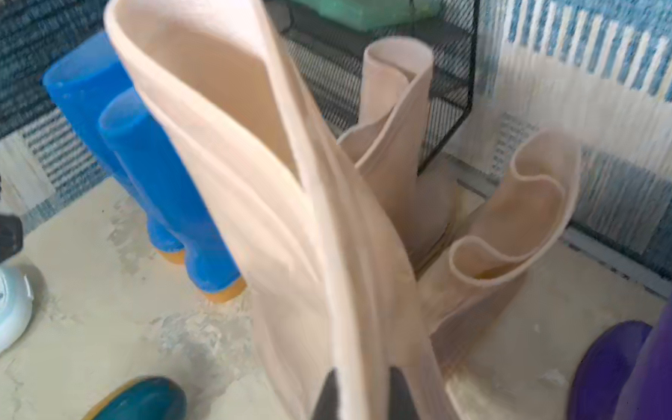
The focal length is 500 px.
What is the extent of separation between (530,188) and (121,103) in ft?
1.015

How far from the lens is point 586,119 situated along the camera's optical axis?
53.2cm

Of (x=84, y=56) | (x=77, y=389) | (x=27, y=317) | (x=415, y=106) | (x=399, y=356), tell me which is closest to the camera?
(x=399, y=356)

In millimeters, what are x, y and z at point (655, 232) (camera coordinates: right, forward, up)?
(363, 564, -22)

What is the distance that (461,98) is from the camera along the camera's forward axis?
61.1cm

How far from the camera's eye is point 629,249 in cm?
60.3

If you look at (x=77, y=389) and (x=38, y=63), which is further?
(x=38, y=63)

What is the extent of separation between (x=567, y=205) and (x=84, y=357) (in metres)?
0.503

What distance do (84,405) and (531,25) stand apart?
577 millimetres

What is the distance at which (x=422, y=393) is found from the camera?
0.373ft

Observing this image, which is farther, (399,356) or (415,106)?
(415,106)

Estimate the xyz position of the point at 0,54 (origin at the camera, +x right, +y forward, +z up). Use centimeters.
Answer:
(-38.8, 58.7, 17.1)

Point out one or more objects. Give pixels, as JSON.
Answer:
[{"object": "beige-pink boot", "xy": [230, 138]}]

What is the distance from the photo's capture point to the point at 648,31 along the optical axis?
1.408 feet

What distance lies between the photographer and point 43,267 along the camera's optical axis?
25.54 inches

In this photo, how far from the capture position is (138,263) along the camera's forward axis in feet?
2.101

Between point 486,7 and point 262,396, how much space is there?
0.443 meters

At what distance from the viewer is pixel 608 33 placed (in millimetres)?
455
